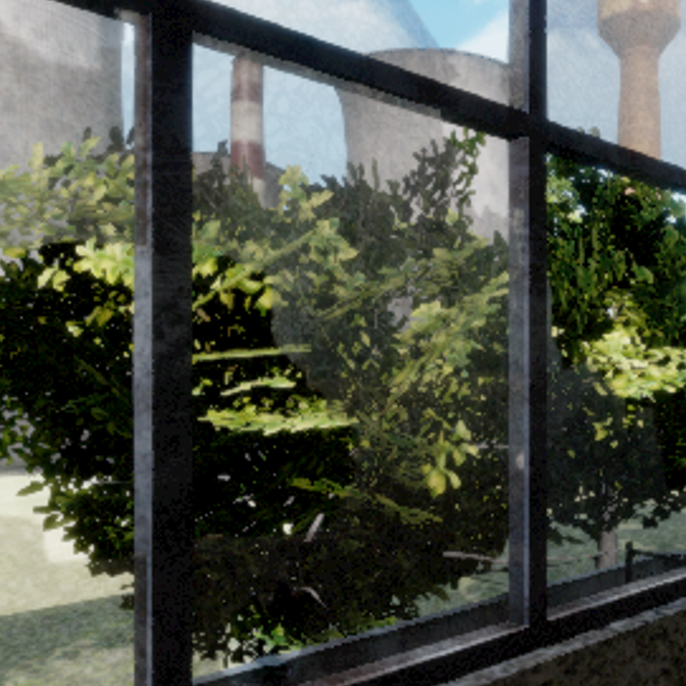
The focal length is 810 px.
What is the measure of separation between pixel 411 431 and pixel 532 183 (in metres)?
6.31

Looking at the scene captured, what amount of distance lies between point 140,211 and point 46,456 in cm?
950

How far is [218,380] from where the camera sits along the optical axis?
805 cm

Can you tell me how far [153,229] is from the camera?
1469 mm

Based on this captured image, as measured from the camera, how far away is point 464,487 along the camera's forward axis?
8.45 m

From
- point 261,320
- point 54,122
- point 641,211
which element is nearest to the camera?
point 261,320

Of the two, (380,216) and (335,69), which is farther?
(380,216)

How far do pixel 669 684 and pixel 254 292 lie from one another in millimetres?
6512

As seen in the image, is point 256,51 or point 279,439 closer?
point 256,51

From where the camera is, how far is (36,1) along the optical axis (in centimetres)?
6915

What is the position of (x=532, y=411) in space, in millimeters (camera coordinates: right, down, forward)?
(475, 173, 1967)

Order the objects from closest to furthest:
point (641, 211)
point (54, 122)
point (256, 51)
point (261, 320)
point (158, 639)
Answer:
1. point (158, 639)
2. point (256, 51)
3. point (261, 320)
4. point (641, 211)
5. point (54, 122)

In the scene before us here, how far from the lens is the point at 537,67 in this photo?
202cm

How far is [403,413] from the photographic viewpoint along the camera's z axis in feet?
28.1

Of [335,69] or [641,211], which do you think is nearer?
[335,69]

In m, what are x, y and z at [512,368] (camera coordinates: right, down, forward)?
(0.43, 0.07, 2.01)

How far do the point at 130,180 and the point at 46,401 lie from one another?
3141mm

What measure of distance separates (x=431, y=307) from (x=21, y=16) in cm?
6799

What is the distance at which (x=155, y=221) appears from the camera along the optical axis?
1.47m

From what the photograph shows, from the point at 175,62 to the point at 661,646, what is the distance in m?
1.89

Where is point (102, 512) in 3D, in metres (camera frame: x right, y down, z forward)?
(-2.63, 1.97, 10.02)

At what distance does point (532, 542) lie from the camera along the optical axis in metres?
1.95

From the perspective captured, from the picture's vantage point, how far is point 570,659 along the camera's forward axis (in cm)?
191
